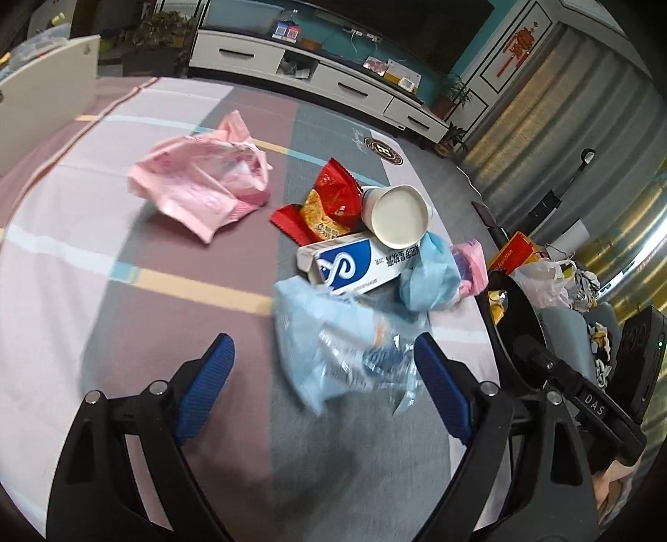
point 355,347 → the red snack wrapper seen at 329,204 length	0.14 m
closest between point 327,79 and the crumpled blue bag seen at 430,275	the crumpled blue bag seen at 430,275
striped tablecloth position in the image	125,317
depth to the large pink bag seen at 200,188	0.17 m
